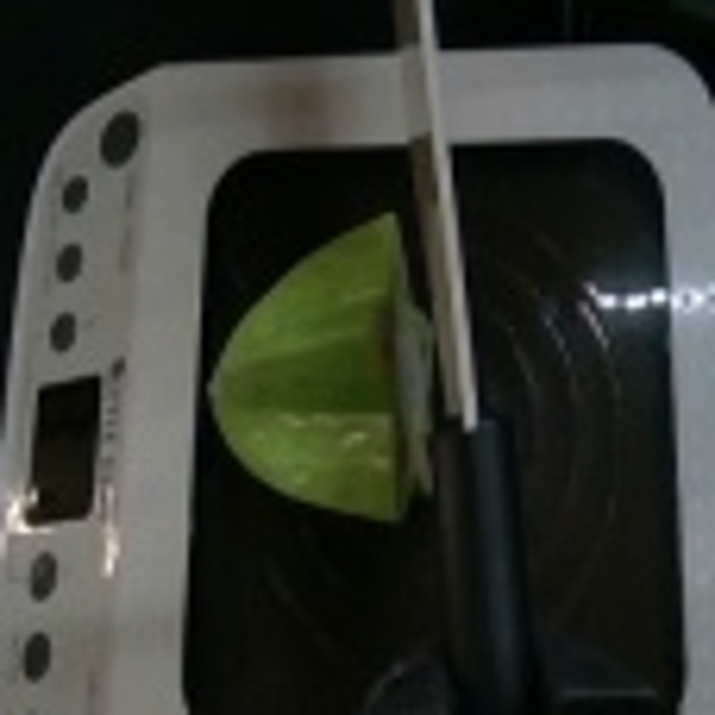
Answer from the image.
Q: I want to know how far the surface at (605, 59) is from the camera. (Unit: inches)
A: 9 in.
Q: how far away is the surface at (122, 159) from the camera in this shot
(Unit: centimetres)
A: 26 cm.
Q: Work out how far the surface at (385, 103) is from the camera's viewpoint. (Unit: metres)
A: 0.25 m.
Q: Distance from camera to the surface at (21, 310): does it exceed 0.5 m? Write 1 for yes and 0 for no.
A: 0
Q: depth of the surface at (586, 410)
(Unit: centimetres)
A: 22 cm.
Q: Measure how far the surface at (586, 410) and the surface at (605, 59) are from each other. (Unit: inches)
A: 3 in.
